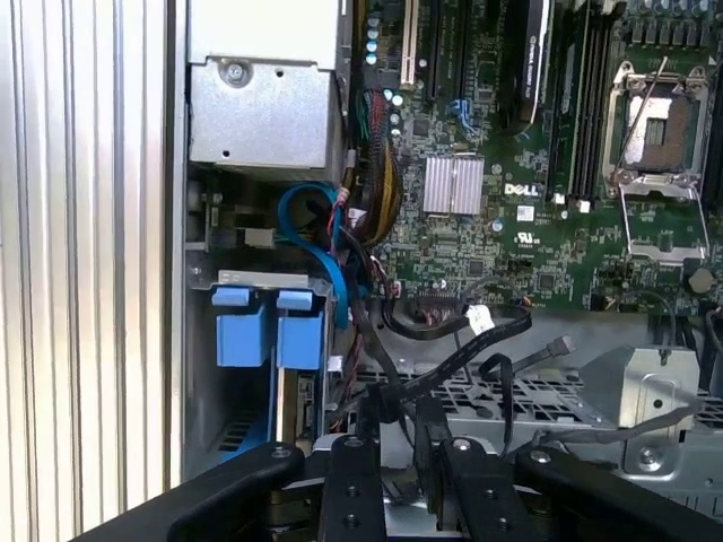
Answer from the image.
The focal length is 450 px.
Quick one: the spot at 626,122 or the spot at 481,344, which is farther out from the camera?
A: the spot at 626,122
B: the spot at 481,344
A
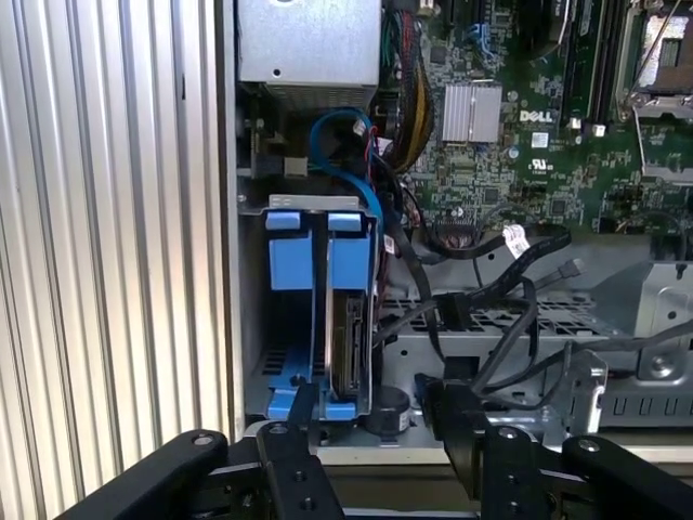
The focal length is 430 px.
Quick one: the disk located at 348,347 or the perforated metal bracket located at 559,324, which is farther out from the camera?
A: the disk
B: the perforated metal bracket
B
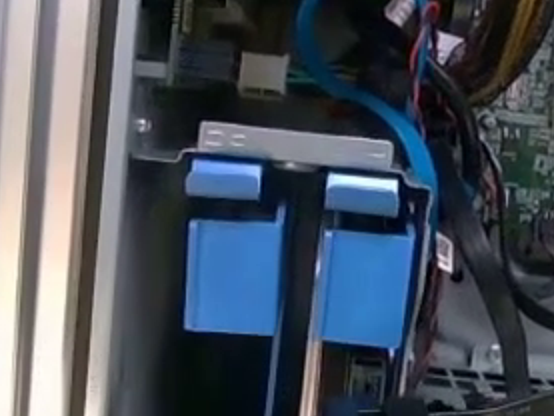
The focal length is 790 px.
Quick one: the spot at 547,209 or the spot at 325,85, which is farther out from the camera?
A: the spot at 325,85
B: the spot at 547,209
B
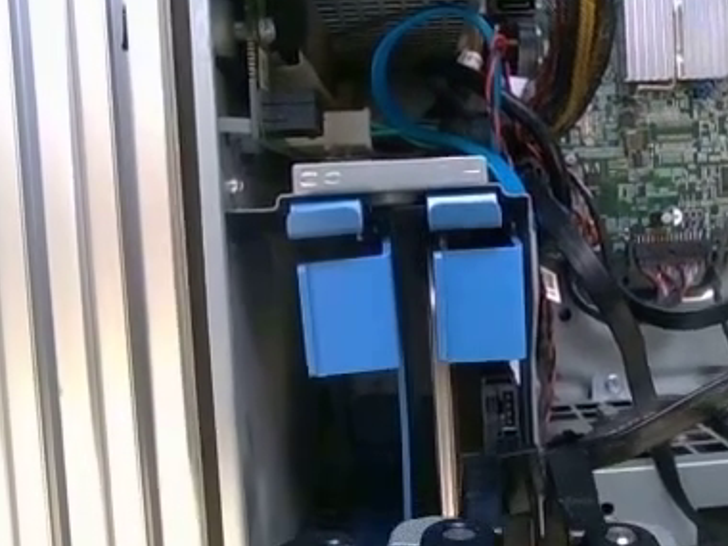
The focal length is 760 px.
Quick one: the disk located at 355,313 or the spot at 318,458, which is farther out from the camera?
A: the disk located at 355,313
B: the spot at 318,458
B
